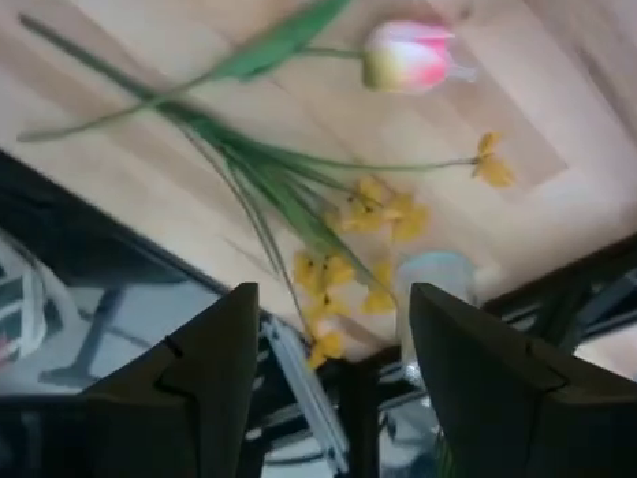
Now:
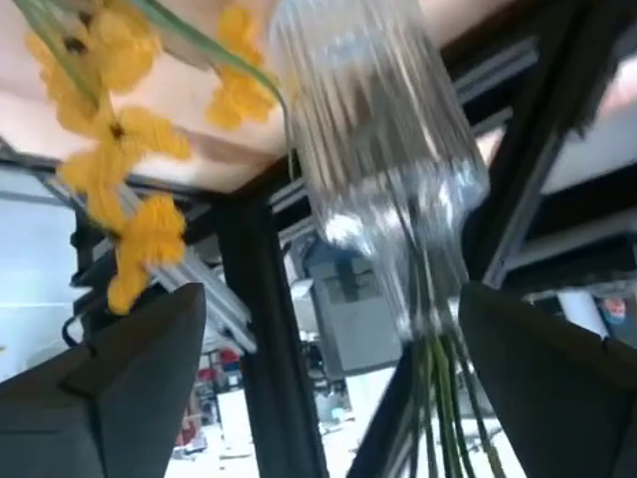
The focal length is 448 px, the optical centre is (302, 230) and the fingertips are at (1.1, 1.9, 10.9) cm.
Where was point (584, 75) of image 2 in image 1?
[561, 325]
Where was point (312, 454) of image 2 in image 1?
out of view
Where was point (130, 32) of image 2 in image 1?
[342, 265]
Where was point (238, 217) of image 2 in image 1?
[355, 382]
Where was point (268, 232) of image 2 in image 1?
[372, 400]
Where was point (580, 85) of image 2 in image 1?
[560, 328]
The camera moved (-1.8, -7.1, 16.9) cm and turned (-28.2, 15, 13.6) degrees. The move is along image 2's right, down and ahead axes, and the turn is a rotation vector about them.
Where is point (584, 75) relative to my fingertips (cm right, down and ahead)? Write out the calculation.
Same point in image 1: (561, 325)
Lens distortion: small
With the camera's turn undone = (561, 325) rotated by (28.2, -15, -13.6) degrees = (418, 55)
Disparity in x = 418 - 584 = -166 px
Pixels from centre = 418 - 302 = 116 px
Depth = (focal length · move right - pixels from centre · move ahead) / disparity = (448 · (-1.8) - 116 · 16.9) / (-166) = (-806.4 - 1960.4) / (-166) = -2766.8 / (-166) = 16.7 cm
Right of the camera ≈ 10.6 cm
Down from the camera ≈ -5.9 cm
From the fingertips = (right, down, depth) - fingertips = (10.6, -5.9, 16.7) - (1.1, 1.9, 10.9) = (9.5, -7.8, 5.8) cm
Would closing now pinch that exact spot? no
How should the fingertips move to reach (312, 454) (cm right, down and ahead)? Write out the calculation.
Same point in image 1: out of view, so can't triangulate
Estimated depth ≈ 24.5 cm
Right of the camera = (x - centre x) · depth / focal length = (312 - 302) · 24.5 / 448 = 0.5 cm
Down from the camera = (y - centre y) · depth / focal length = (454 - 230) · 24.5 / 448 = 12.2 cm
From the fingertips = (right, down, depth) - fingertips = (0.5, 12.2, 24.5) - (1.1, 1.9, 10.9) = (-0.6, 10.3, 13.6) cm
Would closing now pinch that exact spot? no
